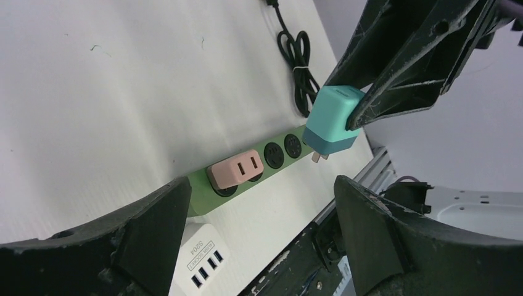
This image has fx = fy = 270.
In image coordinates, the gripper lies on the following side of the teal plug: left.
The correct sideways move for the gripper to avoid the green power strip is to the right.
toward the green power strip, the camera-relative depth direction for the teal plug: farther
Looking at the image, the green power strip is positioned relative to the teal plug in this vertical direction: down.
